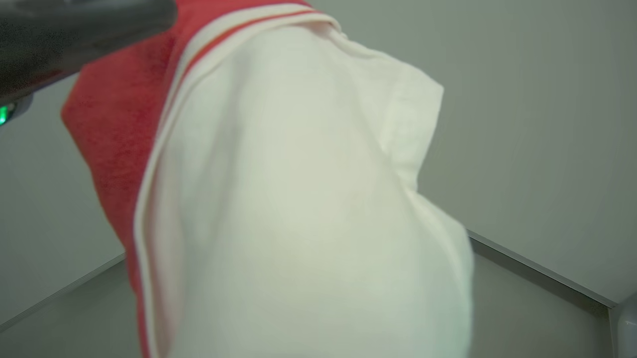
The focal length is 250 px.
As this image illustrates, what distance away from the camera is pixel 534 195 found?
496 mm

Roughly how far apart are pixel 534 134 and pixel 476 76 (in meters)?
0.157

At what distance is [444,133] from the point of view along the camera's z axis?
55.9cm

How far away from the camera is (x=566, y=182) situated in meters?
0.450

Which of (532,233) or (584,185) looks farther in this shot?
(532,233)

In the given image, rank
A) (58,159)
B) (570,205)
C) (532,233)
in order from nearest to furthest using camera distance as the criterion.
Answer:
(58,159)
(570,205)
(532,233)

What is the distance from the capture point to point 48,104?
0.356 meters

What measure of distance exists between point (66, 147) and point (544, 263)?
3.236 feet

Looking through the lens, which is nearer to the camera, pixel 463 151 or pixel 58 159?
pixel 58 159

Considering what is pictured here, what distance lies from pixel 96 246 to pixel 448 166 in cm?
80.7

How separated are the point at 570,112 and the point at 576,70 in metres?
0.070

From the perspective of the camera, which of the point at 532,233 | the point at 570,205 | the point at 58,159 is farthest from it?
the point at 532,233

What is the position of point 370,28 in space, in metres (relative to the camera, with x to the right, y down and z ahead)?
(0.121, -0.349, 0.558)

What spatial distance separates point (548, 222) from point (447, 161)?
0.776ft

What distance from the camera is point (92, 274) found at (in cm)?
51.5

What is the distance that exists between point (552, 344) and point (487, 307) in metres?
0.139

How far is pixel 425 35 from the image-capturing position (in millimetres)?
497

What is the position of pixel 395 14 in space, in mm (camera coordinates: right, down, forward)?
(166, -351, 512)

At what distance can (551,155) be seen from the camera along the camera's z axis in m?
0.450

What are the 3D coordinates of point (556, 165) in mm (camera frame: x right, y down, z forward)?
(456, -25, 451)

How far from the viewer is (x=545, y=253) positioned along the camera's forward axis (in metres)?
0.527

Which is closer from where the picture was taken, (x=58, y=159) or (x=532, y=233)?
(x=58, y=159)

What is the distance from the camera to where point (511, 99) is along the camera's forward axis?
0.452 meters
